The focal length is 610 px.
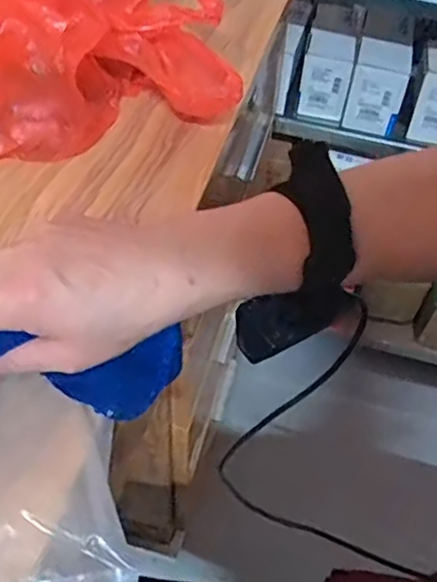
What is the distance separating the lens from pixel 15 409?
304mm

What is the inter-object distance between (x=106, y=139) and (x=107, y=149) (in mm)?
13

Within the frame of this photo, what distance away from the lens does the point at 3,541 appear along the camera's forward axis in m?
0.26

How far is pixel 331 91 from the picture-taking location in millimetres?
799

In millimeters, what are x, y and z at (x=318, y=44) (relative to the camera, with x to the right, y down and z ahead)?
(135, -332, 776)

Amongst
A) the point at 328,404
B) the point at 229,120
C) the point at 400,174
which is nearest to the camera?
the point at 400,174

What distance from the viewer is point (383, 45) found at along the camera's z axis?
2.520 ft

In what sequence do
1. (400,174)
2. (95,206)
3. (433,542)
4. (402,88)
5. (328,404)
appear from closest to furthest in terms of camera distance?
(400,174) < (95,206) < (402,88) < (433,542) < (328,404)

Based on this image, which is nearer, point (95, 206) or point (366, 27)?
point (95, 206)

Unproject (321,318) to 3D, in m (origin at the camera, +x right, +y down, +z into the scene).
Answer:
(0.056, 0.014, 0.332)

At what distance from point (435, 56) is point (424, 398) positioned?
0.68 meters

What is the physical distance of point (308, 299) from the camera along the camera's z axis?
1.068ft

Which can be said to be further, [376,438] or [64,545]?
[376,438]

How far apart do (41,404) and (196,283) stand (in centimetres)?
9.4

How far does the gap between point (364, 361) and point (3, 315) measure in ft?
3.24

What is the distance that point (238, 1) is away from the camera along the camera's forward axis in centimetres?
61.4

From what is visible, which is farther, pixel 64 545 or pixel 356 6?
pixel 356 6

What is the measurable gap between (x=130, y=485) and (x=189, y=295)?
1.916 ft

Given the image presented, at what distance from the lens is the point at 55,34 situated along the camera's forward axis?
0.34 metres

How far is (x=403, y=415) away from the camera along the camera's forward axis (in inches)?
45.46

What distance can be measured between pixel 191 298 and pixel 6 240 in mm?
152

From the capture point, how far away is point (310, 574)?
0.94m

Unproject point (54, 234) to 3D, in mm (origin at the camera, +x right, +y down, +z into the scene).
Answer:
(-79, -28, 296)
